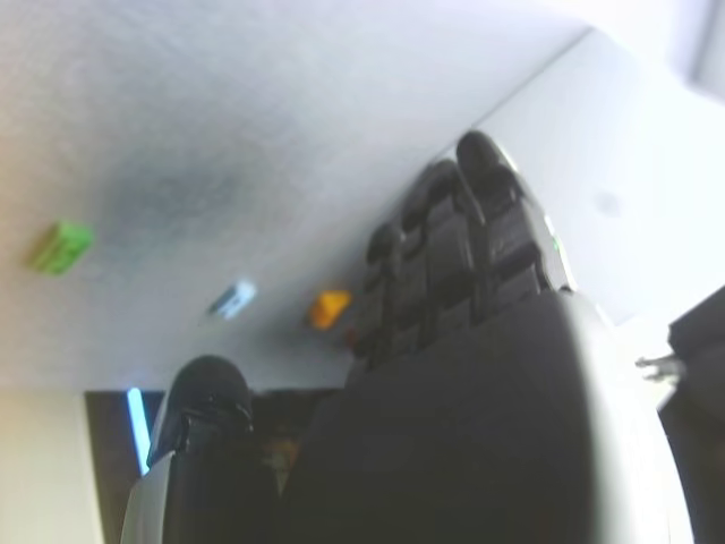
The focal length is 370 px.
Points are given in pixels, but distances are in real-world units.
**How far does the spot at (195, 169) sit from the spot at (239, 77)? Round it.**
About 6 centimeters

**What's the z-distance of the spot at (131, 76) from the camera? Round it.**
About 15 centimeters

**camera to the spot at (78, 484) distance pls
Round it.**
About 46 centimeters

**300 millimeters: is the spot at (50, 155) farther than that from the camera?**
No

